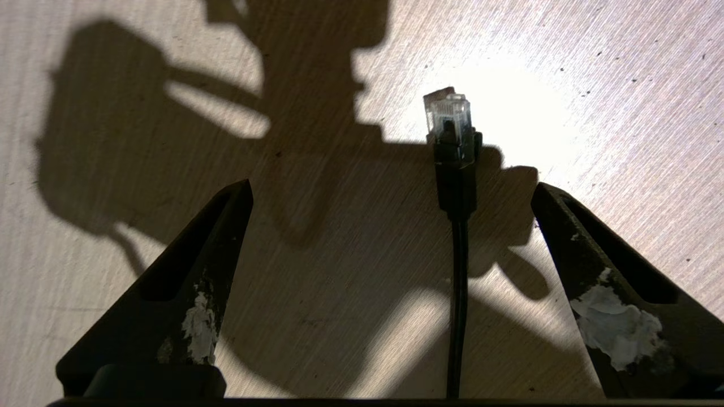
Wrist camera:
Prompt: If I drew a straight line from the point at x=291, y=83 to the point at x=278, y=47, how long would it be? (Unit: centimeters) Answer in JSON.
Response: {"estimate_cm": 1.1}

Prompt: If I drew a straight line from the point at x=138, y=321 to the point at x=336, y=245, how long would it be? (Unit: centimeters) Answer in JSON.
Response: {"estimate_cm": 7.7}

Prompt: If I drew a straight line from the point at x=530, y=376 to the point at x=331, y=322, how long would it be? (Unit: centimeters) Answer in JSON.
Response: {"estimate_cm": 8.9}

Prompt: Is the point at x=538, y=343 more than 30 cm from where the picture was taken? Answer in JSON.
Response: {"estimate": false}

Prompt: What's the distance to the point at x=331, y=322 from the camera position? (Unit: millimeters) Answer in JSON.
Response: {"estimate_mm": 155}

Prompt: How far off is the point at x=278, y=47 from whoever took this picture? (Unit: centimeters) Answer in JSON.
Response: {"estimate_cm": 11.4}

